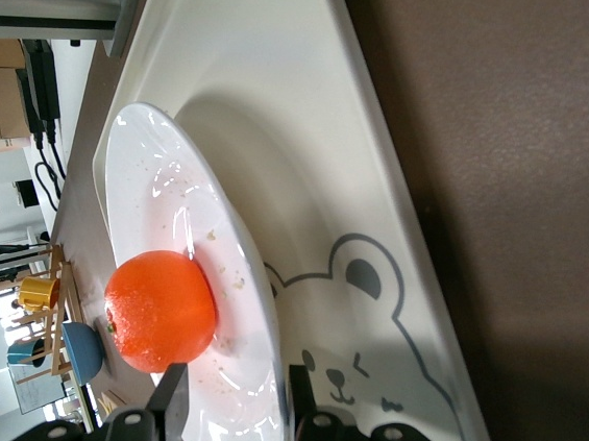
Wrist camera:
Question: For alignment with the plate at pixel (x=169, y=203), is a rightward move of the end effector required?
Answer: No.

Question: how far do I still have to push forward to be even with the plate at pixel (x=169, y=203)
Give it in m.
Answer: Roughly 0.095 meters ahead of the tips.

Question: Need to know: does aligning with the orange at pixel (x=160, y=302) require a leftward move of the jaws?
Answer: Yes.

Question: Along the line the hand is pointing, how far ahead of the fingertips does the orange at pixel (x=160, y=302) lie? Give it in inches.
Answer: 2.4 inches in the pointing direction.

